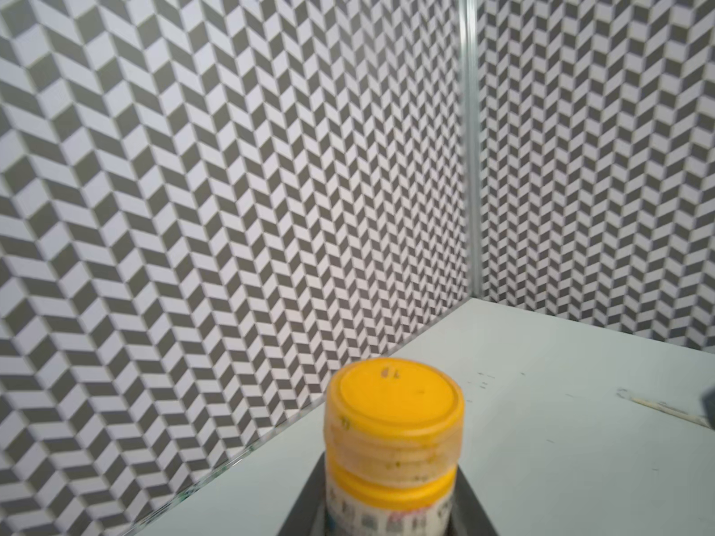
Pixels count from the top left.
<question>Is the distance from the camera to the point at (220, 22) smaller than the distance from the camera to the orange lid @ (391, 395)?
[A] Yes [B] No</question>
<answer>B</answer>
